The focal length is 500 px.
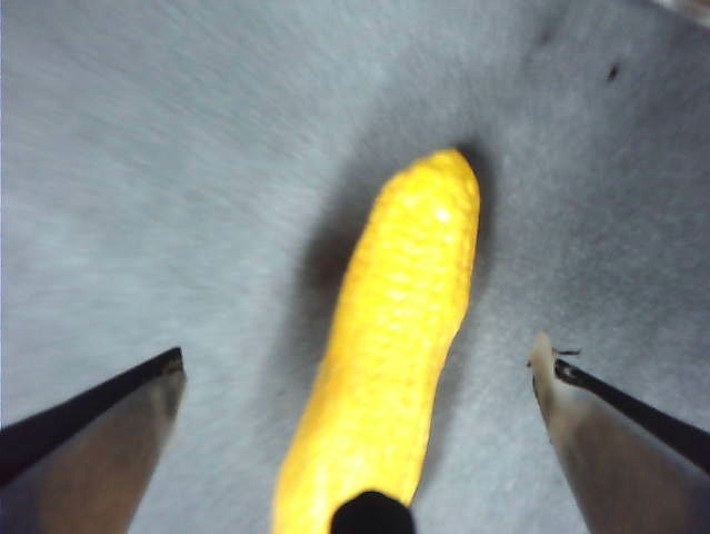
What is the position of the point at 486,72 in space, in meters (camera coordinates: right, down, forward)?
(0.044, -0.064, 0.166)

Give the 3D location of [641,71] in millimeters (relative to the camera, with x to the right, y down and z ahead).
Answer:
(93, -63, 161)

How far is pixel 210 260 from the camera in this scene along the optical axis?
17.8 centimetres

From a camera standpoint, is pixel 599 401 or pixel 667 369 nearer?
pixel 599 401

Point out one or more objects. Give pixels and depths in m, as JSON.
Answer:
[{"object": "corn", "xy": [395, 335], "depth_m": 0.140}]

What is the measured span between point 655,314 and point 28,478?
0.573 ft

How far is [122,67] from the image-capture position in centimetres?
17.6

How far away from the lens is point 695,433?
0.292 ft

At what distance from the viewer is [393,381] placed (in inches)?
5.51

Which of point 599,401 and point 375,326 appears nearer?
point 599,401

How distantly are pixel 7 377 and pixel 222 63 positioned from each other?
0.138 m

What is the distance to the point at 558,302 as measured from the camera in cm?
16.8

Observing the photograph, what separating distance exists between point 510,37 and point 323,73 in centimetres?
6.3

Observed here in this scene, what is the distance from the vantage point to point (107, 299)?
0.182m

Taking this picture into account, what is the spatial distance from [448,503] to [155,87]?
17.7cm

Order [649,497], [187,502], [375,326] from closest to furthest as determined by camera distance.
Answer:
[649,497] < [375,326] < [187,502]

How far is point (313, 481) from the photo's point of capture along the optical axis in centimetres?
14.3

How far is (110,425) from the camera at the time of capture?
0.095 m
